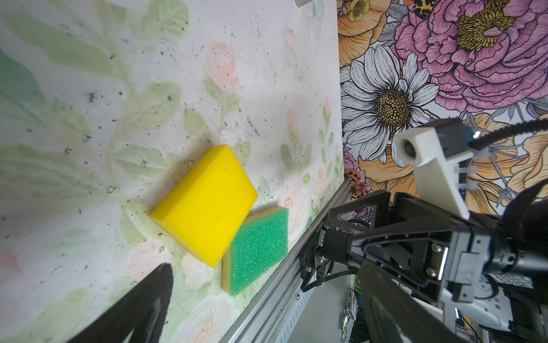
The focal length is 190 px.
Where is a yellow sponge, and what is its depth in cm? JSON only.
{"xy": [202, 212], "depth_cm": 16.4}
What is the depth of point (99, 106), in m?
0.128
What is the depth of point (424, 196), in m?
0.210
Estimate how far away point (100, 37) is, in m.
0.128
